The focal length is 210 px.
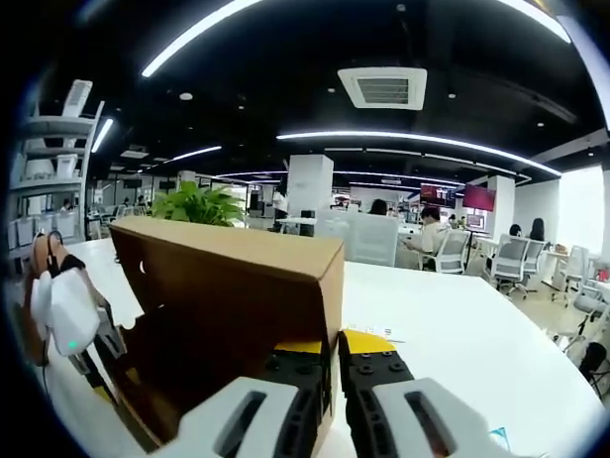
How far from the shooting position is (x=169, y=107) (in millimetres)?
2540

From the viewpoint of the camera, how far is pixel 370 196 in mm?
4710

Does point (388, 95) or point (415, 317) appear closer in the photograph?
point (415, 317)

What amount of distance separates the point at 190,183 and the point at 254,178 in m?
4.744

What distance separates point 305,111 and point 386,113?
1.324 metres

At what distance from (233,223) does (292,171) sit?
15.149ft

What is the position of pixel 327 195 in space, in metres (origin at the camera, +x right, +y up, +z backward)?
(0.546, 0.822, -5.100)

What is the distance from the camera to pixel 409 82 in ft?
5.442

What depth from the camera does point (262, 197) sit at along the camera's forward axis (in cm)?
509.4

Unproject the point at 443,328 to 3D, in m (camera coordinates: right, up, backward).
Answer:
(0.334, -0.245, -0.386)

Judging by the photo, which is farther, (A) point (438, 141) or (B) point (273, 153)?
(B) point (273, 153)

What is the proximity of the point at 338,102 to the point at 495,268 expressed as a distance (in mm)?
3132

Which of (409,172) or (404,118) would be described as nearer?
(404,118)

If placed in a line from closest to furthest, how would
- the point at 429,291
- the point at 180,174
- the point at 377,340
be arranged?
the point at 377,340 < the point at 429,291 < the point at 180,174

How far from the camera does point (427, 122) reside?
2721 millimetres

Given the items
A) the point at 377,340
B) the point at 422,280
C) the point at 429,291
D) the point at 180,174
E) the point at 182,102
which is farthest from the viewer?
the point at 180,174

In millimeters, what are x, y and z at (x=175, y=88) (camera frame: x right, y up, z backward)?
(-1914, 2007, -2051)

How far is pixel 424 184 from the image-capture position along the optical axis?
117.49 inches

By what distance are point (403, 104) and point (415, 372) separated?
9.525 feet

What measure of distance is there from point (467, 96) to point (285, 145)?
13.090 feet

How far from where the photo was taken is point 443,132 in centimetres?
285.8

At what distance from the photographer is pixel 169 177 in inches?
201.92

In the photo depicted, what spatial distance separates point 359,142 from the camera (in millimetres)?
4299
